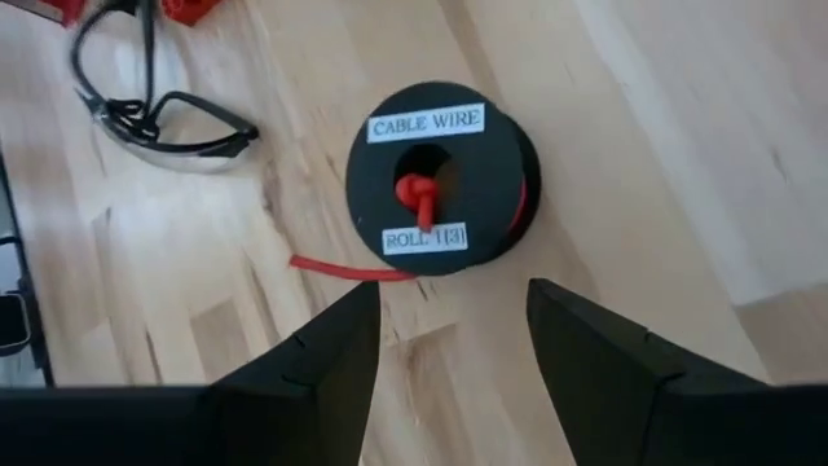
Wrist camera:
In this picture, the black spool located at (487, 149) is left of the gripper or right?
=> right
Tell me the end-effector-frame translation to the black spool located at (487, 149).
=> right by 1.3 centimeters; up by 3.3 centimeters; forward by 3.8 centimeters
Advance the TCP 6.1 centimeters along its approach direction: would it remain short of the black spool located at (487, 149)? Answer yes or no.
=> no
